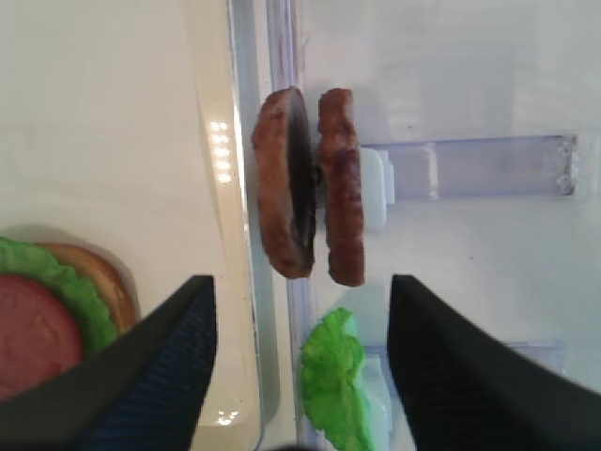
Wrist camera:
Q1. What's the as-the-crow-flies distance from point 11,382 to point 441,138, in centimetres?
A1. 28.7 centimeters

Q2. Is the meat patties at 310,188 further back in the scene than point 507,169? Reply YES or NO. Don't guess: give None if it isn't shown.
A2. NO

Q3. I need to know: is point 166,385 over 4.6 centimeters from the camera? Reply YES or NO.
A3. YES

